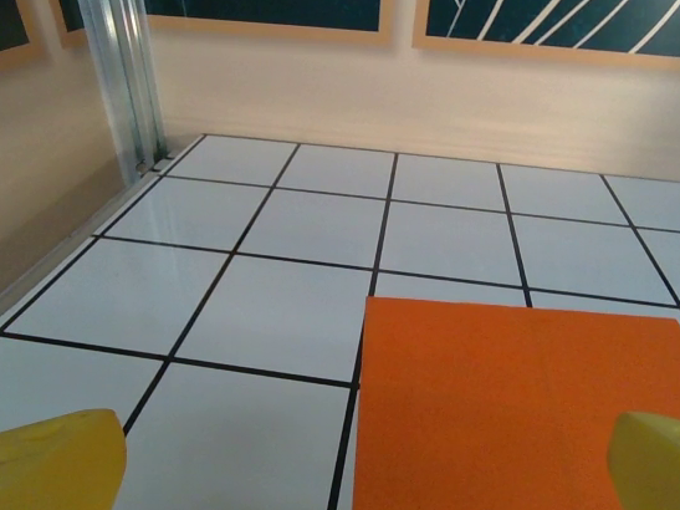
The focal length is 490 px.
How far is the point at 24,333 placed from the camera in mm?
277

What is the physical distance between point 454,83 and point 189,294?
0.994ft

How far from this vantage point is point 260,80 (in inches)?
18.77

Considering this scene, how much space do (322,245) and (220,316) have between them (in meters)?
0.096

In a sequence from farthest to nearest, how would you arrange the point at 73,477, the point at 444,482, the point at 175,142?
the point at 175,142 → the point at 444,482 → the point at 73,477

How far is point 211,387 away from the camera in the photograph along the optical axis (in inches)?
9.83

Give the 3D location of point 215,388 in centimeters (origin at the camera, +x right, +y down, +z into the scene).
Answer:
(-6.2, 6.7, 24.9)

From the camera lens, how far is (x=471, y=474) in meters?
0.210

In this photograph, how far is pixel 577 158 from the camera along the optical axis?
464mm

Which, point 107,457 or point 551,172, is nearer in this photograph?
point 107,457

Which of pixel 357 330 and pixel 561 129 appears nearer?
pixel 357 330

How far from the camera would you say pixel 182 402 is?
0.792 ft

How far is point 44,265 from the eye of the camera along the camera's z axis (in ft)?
1.114

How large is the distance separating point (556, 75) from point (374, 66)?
0.162m

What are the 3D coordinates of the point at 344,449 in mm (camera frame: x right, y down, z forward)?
(2, 88, 221)

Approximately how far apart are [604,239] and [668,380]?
0.469ft

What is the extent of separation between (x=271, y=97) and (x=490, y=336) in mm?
325

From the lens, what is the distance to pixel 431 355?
0.269m

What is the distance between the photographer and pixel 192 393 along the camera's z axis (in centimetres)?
24.6

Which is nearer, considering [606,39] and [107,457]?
[107,457]

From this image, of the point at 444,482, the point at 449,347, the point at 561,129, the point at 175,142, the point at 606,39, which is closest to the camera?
the point at 444,482

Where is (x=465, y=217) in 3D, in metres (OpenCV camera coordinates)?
(0.102, -0.031, 0.395)

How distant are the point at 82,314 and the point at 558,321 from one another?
284 mm
